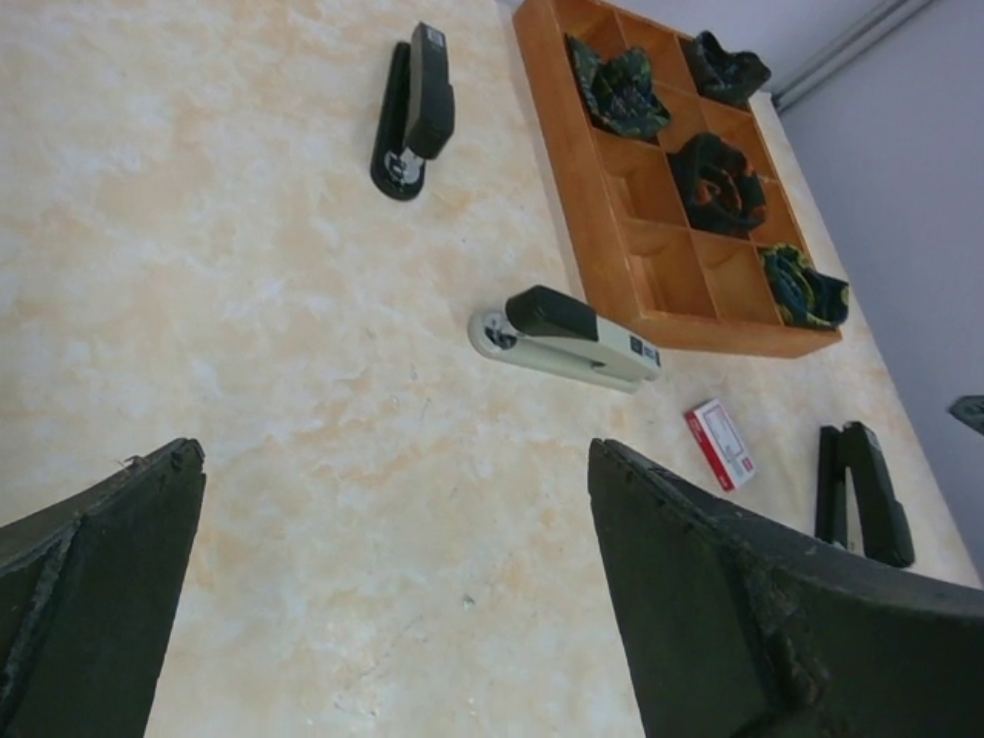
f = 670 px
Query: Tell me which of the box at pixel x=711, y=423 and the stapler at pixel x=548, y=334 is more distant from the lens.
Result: The box is farther.
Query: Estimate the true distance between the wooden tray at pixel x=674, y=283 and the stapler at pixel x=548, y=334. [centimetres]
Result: I'd say 19.0 centimetres.
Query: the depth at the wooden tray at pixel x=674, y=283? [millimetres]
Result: Around 565 millimetres.
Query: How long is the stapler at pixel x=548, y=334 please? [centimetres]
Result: close to 14.0 centimetres
